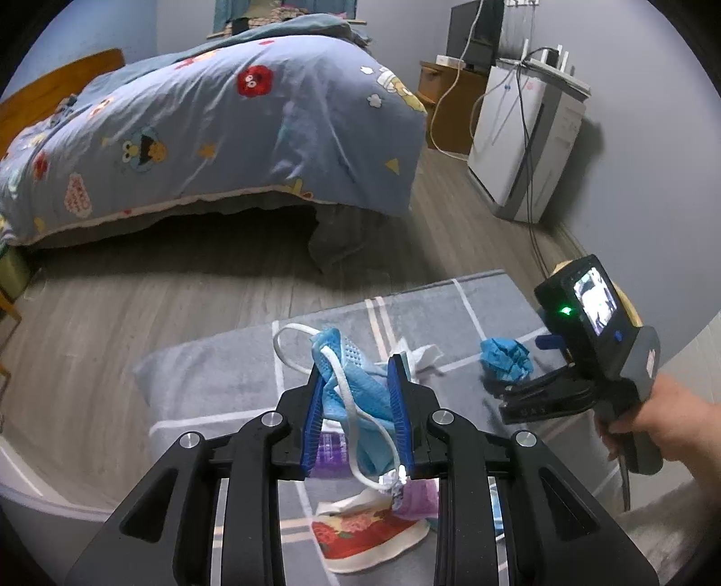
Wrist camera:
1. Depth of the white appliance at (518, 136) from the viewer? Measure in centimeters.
71.2 cm
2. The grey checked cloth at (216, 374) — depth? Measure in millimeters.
266 mm
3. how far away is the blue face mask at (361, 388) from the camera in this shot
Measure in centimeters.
11.2 cm
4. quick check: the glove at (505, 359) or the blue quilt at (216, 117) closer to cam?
the glove
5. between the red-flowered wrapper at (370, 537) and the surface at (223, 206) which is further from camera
the surface at (223, 206)
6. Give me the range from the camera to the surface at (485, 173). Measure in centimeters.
97.9 cm
